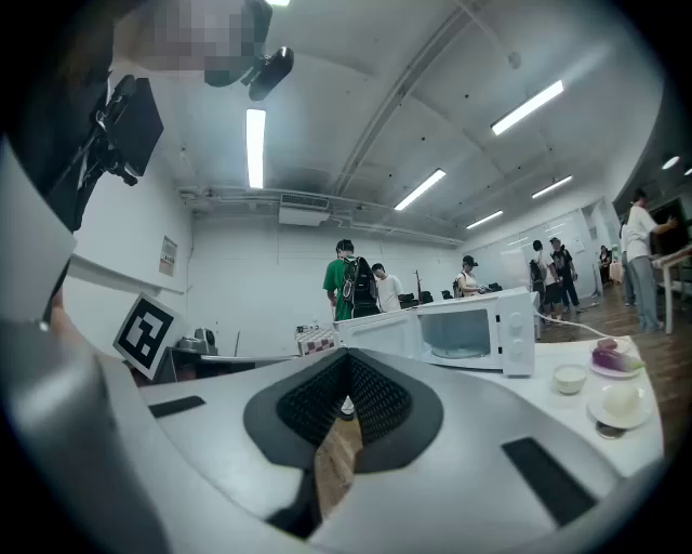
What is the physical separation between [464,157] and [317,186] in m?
3.275

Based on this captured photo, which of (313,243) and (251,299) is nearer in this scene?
(251,299)

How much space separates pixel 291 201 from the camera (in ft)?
9.557

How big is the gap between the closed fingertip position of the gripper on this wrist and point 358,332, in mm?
430

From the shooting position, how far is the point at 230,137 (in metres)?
1.618

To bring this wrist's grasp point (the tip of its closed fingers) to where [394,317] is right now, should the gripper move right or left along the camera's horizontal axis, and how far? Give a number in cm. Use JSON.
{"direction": "right", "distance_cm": 17.6}

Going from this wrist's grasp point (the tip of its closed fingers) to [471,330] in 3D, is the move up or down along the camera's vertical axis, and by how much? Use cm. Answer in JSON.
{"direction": "down", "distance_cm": 22.0}

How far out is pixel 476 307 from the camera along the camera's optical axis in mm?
449

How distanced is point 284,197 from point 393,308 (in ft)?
9.276

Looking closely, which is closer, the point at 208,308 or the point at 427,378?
the point at 427,378

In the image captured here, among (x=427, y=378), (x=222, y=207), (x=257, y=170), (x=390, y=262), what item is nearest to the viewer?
(x=427, y=378)

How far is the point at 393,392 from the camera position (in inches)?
2.58

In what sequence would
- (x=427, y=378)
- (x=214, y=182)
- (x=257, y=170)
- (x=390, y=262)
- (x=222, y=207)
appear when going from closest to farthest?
(x=427, y=378), (x=257, y=170), (x=214, y=182), (x=222, y=207), (x=390, y=262)

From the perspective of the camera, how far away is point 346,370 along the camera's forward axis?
3.83 inches

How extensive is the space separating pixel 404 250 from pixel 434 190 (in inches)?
73.02

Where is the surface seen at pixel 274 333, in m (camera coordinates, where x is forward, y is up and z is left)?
(2.899, -1.216, 1.463)

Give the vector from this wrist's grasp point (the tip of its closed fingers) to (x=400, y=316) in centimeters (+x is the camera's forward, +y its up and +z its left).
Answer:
(50.0, -12.3, -20.6)

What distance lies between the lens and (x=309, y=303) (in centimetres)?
331.6

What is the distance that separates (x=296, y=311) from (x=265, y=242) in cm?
160.3

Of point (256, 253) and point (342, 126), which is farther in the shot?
point (256, 253)

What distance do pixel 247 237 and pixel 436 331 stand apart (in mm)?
3696

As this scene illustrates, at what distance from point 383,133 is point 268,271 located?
335.6 centimetres

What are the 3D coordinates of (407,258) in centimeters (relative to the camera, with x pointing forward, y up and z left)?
(461.5, 39.0, -169.2)

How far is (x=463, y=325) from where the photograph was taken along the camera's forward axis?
0.664 meters

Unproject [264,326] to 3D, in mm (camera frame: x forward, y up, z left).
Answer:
(2869, -1064, 1646)

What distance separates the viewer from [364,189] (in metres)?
3.689

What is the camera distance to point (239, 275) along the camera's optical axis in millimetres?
2916
